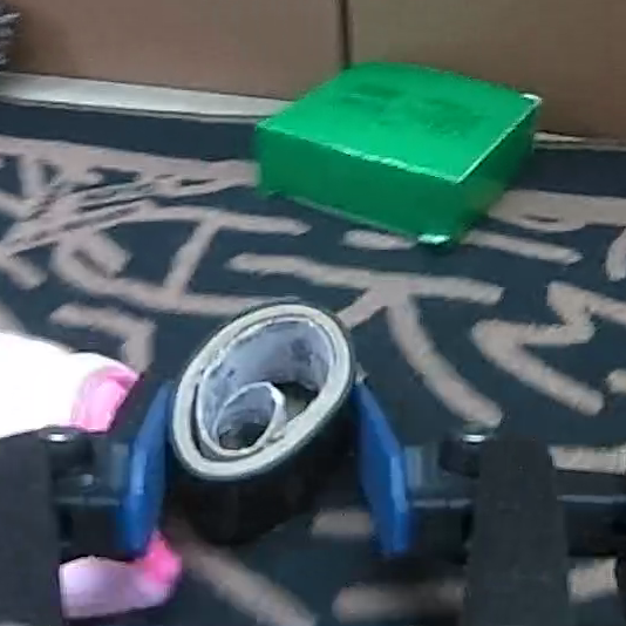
the green box at (409, 151) real width - 7 cm
